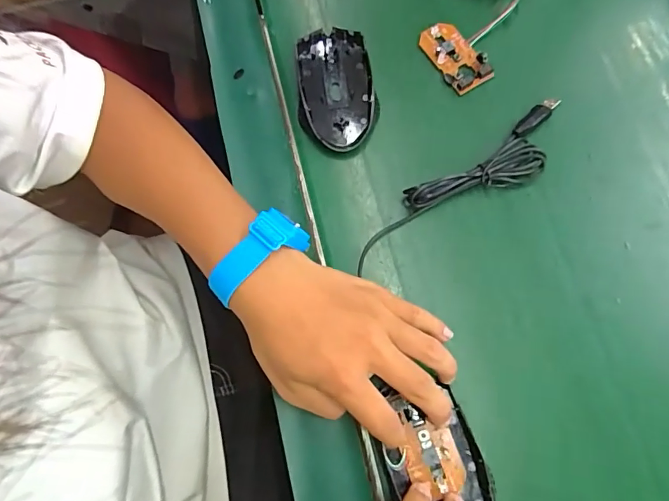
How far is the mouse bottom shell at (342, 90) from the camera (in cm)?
38.3
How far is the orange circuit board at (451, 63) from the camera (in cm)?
39.3
